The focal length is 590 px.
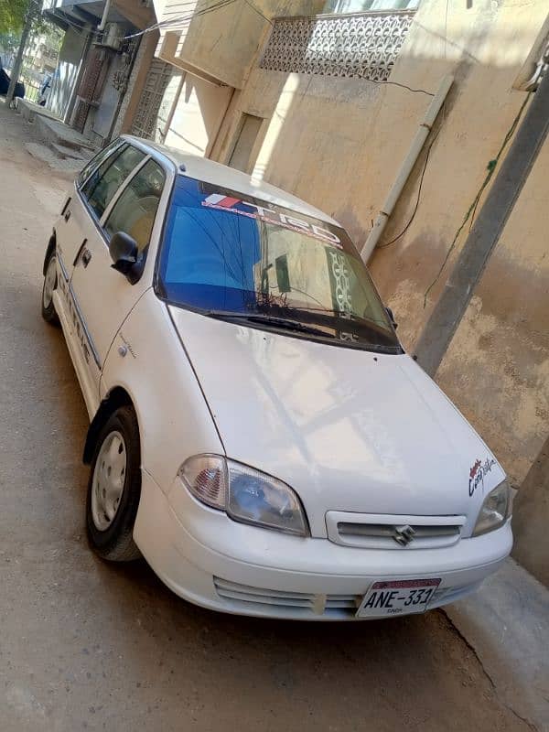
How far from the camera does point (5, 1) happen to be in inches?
1040

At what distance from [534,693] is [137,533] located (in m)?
1.94

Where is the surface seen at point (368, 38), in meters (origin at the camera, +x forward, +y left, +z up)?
(8.75, -1.40, 4.88)

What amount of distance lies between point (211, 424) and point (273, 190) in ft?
7.57

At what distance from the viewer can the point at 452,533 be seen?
7.68ft

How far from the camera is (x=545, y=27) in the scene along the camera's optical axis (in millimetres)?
5852

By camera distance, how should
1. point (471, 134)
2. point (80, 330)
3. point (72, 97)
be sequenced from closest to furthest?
point (80, 330)
point (471, 134)
point (72, 97)

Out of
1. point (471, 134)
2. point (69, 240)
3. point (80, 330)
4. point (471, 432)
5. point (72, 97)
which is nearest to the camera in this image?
point (471, 432)

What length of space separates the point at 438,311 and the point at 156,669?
2.70 meters

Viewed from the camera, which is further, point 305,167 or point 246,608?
point 305,167

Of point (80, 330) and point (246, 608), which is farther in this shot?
point (80, 330)

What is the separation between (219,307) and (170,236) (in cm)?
51

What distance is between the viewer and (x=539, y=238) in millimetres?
5363

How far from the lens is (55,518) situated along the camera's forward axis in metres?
2.72

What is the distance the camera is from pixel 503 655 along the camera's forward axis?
2807 millimetres

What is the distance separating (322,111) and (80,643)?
910 centimetres

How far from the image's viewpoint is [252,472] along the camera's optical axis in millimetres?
2006

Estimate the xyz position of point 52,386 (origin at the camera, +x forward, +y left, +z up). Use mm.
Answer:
(3895, 1473, -137)

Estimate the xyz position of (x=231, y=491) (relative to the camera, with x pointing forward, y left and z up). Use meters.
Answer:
(1.98, 0.14, -0.43)

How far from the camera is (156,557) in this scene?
2.11 m

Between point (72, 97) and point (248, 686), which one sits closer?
point (248, 686)

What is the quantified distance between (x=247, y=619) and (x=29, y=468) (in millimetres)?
1350

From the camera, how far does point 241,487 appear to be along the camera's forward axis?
1990 millimetres
